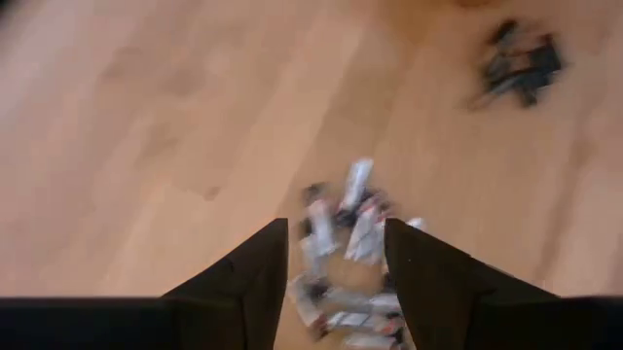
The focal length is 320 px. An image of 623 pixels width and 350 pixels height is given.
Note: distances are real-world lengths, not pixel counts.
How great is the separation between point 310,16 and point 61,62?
20.7cm

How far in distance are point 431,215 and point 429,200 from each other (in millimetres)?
10

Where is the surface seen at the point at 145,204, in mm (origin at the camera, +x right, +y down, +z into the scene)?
(-123, 19, 228)

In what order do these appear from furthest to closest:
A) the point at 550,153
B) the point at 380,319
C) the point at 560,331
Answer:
the point at 550,153, the point at 380,319, the point at 560,331

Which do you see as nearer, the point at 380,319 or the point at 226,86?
the point at 380,319

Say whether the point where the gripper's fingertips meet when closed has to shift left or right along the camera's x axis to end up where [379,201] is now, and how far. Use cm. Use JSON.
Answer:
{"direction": "right", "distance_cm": 3.6}

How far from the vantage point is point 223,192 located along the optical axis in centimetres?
22.9

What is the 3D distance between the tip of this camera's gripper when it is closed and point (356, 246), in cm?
11.4

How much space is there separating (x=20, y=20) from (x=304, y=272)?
1.033 feet

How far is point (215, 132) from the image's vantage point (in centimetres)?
23.9

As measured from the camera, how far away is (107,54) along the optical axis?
255 millimetres

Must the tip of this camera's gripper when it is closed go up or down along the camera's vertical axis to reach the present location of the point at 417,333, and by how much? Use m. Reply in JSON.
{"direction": "down", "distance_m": 0.023}

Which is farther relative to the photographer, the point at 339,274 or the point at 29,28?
the point at 29,28

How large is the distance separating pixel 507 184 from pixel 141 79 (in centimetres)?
29.0

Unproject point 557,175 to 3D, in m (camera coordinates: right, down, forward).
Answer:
(0.176, -0.002, 0.225)

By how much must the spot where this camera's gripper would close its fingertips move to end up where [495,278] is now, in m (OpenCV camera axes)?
(0.028, 0.002, -0.044)

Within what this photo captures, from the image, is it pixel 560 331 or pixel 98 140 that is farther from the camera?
pixel 98 140

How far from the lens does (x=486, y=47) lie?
248 millimetres

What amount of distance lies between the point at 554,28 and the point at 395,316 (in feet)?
0.842

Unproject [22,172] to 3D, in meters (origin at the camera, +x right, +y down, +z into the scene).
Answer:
(-0.220, -0.004, 0.235)

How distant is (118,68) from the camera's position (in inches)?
9.94

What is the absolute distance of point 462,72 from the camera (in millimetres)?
244

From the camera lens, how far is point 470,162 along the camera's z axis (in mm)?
229

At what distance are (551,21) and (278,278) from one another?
303mm

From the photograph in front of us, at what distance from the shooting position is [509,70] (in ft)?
0.793

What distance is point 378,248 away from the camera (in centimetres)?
21.8

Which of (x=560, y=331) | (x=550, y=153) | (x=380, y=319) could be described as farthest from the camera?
(x=550, y=153)
